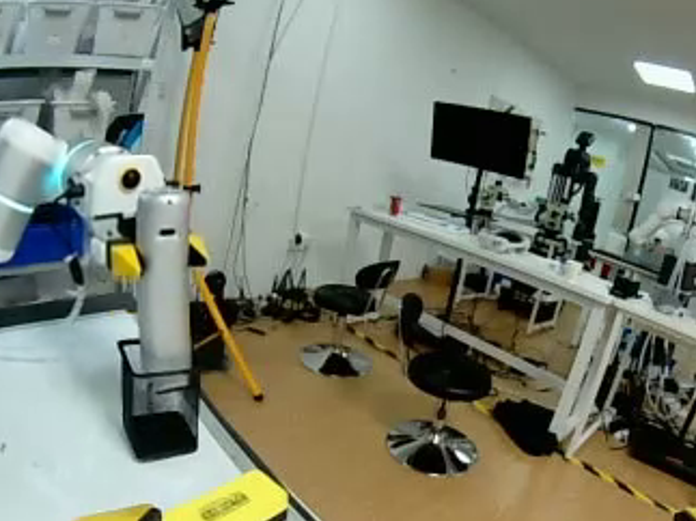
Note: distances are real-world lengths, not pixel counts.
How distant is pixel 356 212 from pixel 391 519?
1679mm

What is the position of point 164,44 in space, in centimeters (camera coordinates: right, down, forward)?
(-84.0, -97.6, 175.4)

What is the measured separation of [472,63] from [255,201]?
8.008 ft

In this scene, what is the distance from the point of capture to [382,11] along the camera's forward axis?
3.03 meters

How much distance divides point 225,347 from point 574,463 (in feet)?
5.71

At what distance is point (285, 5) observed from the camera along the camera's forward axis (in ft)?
8.34

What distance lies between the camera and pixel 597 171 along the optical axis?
520.8 centimetres

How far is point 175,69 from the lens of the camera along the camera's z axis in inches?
87.81

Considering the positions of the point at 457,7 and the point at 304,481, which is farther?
the point at 457,7

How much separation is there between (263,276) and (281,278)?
144 mm

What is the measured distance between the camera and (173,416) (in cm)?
42.6

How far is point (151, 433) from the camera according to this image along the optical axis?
0.41 metres

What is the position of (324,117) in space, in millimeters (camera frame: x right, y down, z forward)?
(-181, -979, 3005)

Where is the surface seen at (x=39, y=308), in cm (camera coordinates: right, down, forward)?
(-55.1, 6.3, 66.9)

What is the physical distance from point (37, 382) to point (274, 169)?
2499 mm

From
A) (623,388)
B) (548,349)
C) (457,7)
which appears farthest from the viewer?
(457,7)

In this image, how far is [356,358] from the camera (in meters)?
2.45

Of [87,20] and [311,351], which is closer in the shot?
[87,20]

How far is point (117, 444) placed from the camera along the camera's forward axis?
1.346ft

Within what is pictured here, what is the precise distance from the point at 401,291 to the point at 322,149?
1.38m

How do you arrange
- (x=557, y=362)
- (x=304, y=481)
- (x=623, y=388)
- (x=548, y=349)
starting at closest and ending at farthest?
(x=304, y=481) < (x=623, y=388) < (x=557, y=362) < (x=548, y=349)

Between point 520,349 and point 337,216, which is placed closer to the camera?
point 520,349

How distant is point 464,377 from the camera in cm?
155.5
